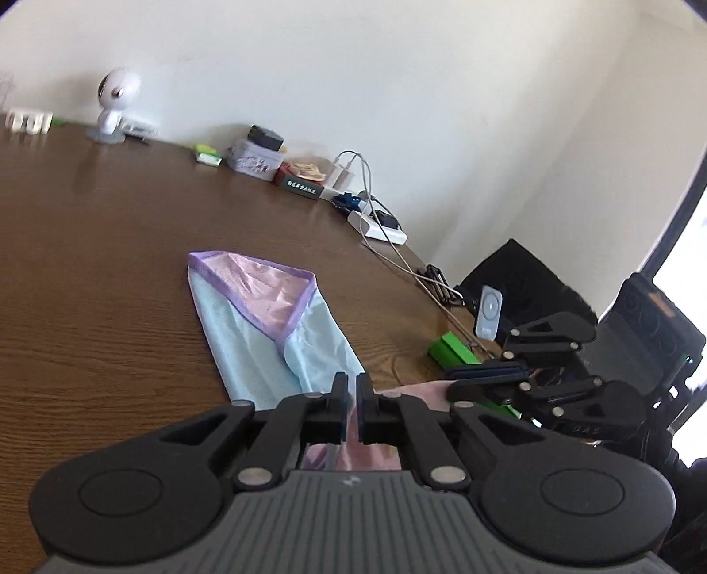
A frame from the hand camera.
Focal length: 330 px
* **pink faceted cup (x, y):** not in this picture
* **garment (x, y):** (282, 327)
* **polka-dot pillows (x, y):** no polka-dot pillows visible
